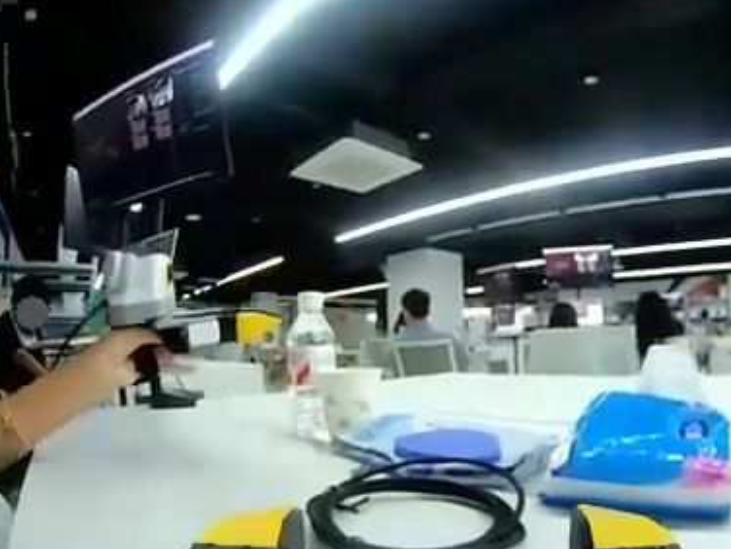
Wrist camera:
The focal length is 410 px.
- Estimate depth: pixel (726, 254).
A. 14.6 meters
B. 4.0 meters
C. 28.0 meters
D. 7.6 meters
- B
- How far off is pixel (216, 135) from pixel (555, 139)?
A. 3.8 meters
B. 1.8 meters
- A
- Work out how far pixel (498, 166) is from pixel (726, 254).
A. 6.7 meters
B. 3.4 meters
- B
